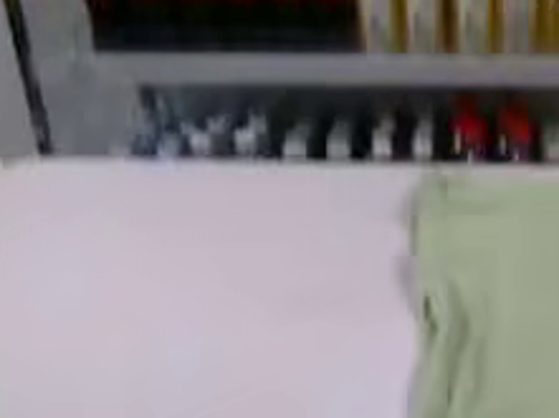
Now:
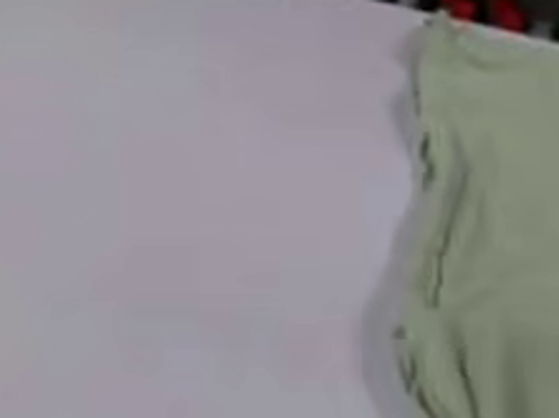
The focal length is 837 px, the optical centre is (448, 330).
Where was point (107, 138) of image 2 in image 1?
[144, 354]
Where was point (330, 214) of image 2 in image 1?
[344, 386]
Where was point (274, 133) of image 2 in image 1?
[289, 317]
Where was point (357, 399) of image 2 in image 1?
out of view
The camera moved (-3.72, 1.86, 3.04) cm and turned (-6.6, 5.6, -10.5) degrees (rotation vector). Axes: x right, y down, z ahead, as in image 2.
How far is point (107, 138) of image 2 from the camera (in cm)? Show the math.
In image 1: (144, 354)
Lens distortion: small
Without the rotation = (144, 354) rotated by (6.6, -5.6, 10.5) degrees = (55, 190)
Parallax in x = 55 - 107 = -52 px
Pixels from centre = 55 - 448 = -393 px
Depth = (focal length * move right - pixels from centre * move ahead) / parallax = (837 * (-3.72) - (-393) * 3.04) / (-52) = (-3113.64 - (-1194.72)) / (-52) = -1918.92 / (-52) = 36.9 cm
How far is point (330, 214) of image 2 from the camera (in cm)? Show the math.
In image 1: (344, 386)
Lens distortion: small
Without the rotation = (344, 386) rotated by (6.6, -5.6, 10.5) degrees = (260, 262)
Parallax in x = 260 - 330 = -70 px
Pixels from centre = 260 - 448 = -188 px
Depth = (focal length * move right - pixels from centre * move ahead) / parallax = (837 * (-3.72) - (-188) * 3.04) / (-70) = (-3113.64 - (-571.52)) / (-70) = -2542.12 / (-70) = 36.3 cm
